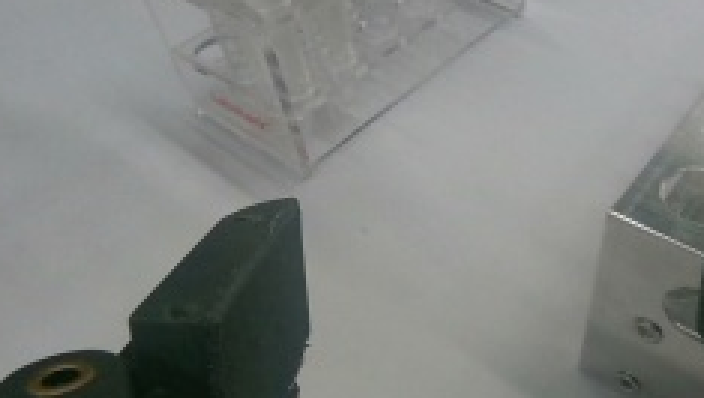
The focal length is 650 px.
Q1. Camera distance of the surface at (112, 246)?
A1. About 27.0 centimeters

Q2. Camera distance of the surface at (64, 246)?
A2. About 27.5 centimeters

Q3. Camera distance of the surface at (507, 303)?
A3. About 21.8 centimeters

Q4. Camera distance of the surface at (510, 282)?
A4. About 22.3 centimeters

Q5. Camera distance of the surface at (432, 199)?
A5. About 25.8 centimeters

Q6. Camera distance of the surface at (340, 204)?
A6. About 26.4 centimeters

